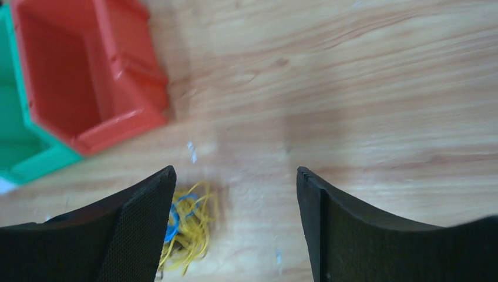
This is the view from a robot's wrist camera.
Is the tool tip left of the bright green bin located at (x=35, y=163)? no
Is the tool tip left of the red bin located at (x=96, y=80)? no
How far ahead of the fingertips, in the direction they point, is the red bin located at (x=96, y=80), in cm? The red bin located at (x=96, y=80): 19.0 centimetres.
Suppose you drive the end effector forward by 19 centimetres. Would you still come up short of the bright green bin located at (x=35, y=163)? no
